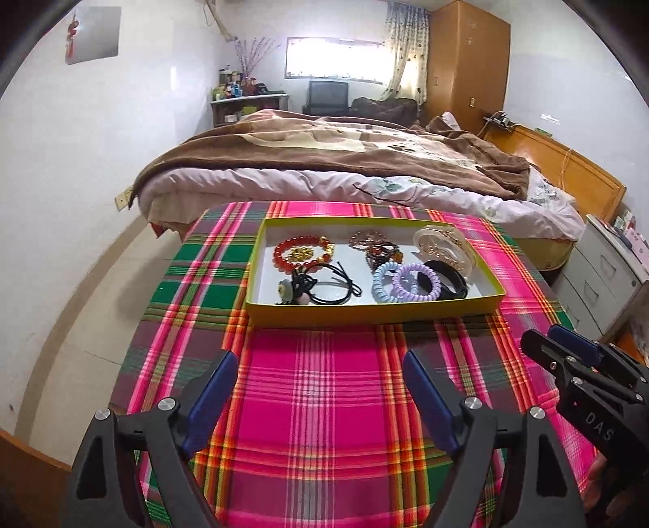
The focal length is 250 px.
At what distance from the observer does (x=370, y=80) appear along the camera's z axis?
2046 millimetres

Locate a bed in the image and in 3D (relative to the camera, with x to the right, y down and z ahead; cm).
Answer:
[344,162], at (7.6, -40.1, 75.2)

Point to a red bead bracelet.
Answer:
[301, 252]

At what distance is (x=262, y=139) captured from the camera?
827 mm

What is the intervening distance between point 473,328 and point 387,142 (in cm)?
121.1

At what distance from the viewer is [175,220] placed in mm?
665

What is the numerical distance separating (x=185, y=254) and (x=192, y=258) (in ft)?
0.054

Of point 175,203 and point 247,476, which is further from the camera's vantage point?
point 175,203

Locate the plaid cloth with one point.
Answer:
[337, 406]

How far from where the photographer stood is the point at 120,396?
155 millimetres

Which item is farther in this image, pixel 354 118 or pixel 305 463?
pixel 354 118

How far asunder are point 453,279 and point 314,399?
0.218 meters

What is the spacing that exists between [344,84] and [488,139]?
61.10 inches

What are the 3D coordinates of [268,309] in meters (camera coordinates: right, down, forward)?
(-0.045, 0.021, 0.208)

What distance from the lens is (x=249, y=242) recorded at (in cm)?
32.7

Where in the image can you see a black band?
(446, 280)

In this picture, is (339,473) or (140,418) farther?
(339,473)

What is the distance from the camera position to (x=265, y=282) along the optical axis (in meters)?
0.272

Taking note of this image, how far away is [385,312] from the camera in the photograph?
8.76 inches

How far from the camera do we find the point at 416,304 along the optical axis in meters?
0.216

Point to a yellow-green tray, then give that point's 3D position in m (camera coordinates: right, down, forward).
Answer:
(365, 315), at (0.039, 0.028, 0.222)

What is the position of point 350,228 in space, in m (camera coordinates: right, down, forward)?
(0.039, -0.076, 0.329)
